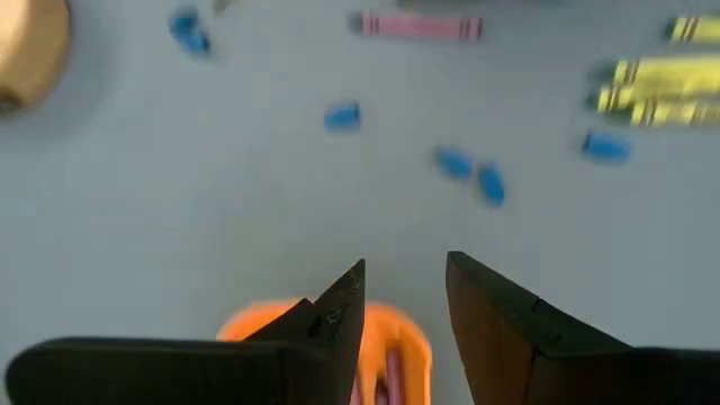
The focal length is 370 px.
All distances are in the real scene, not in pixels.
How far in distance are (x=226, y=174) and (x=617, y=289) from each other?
25.5 centimetres

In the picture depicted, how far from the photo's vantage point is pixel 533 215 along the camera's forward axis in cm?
22.0

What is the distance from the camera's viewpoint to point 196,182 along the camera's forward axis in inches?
10.03

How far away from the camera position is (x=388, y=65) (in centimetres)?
24.7

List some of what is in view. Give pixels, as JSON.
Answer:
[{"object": "orange tray", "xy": [251, 322]}]

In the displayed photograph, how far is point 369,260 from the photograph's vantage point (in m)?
0.230

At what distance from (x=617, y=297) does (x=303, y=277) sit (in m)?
0.187

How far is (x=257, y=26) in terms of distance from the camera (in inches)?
10.46

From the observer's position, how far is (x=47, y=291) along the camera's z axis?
0.851 ft

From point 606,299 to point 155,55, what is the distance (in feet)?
1.145

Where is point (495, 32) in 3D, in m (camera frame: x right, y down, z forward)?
(0.088, -0.115, 0.240)

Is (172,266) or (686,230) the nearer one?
(686,230)

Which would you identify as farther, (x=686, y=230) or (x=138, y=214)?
(x=138, y=214)

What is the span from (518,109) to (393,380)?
182mm

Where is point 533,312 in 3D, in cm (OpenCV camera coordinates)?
(3.2, 2.0, 6.8)

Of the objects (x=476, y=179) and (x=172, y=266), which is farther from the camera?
(x=172, y=266)

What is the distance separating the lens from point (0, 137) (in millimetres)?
284

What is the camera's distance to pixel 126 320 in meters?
0.248
